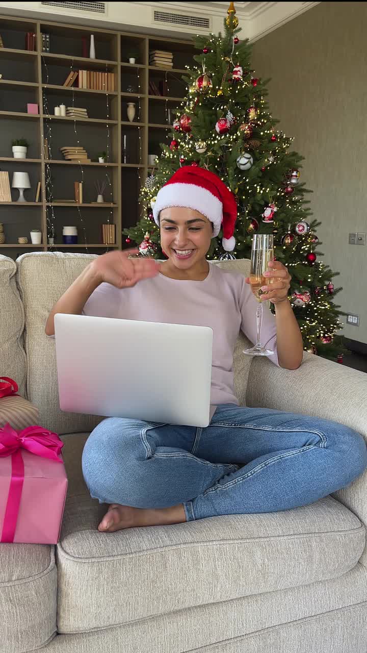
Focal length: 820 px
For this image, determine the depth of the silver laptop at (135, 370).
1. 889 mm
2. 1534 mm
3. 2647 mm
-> 2. 1534 mm
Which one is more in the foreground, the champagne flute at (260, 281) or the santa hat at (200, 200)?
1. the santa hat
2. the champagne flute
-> 2. the champagne flute
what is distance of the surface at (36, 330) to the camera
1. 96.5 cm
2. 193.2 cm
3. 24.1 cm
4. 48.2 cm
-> 2. 193.2 cm
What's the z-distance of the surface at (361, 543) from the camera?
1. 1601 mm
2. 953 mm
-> 1. 1601 mm
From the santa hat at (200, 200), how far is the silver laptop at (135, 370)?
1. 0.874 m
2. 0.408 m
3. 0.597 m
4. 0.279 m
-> 3. 0.597 m
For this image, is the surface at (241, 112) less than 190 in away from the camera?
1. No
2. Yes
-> 2. Yes
